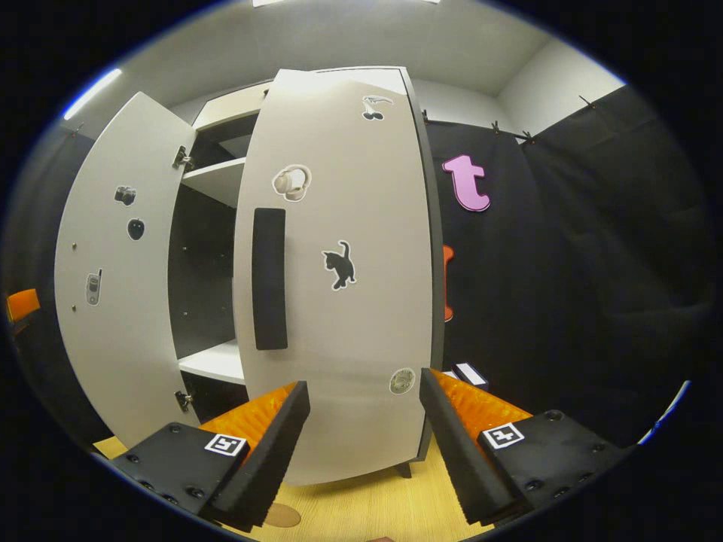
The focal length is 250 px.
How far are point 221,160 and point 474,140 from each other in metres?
1.16

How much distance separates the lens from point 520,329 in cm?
86.4

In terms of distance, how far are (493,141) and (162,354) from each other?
1629mm

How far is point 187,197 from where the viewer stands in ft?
1.47

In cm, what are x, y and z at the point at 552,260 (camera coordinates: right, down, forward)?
(89.8, -6.6, 87.0)

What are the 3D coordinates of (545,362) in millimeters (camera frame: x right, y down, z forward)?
(881, 482, 815)

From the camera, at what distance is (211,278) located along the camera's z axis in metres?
0.57

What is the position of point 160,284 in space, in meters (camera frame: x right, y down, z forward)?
(-0.414, 0.027, 0.369)

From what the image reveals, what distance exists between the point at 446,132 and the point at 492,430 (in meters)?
1.32

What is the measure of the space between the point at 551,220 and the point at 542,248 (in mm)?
173

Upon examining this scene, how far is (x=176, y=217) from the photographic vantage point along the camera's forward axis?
415 mm

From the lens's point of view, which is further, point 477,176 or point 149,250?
point 477,176

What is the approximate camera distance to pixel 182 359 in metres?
0.41

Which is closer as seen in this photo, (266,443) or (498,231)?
(266,443)

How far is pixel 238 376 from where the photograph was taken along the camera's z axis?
1.273 feet

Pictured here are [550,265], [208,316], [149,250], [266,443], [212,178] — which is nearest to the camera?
[266,443]

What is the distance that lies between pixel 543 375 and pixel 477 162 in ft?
3.97

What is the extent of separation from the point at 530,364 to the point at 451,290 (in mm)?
604

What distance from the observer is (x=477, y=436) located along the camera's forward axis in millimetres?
67

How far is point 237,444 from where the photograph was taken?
0.06 m

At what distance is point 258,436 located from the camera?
7.2 cm

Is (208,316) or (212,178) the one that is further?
(208,316)

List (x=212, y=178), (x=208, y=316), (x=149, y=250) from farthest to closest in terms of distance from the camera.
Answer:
(x=208, y=316), (x=212, y=178), (x=149, y=250)
